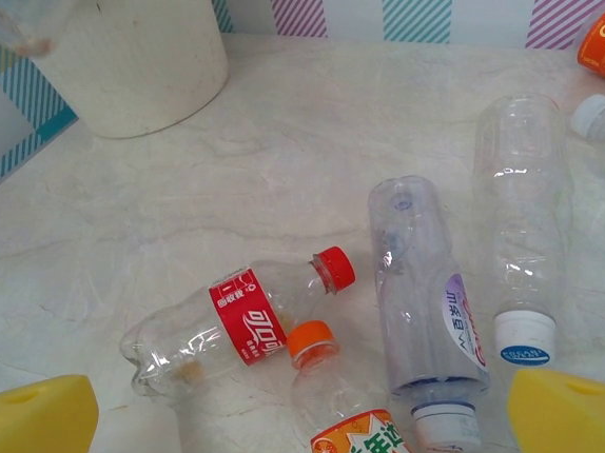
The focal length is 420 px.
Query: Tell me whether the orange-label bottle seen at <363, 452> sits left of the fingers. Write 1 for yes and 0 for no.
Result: 0
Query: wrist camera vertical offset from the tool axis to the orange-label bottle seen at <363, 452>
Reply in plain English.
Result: 102 mm down relative to the gripper axis.
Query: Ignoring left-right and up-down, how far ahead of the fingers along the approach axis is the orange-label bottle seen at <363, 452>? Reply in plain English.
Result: 60 mm forward.
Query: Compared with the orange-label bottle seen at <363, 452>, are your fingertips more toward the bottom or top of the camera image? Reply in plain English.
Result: The fingertips are nearer the top of the camera image than the orange-label bottle seen at <363, 452>.
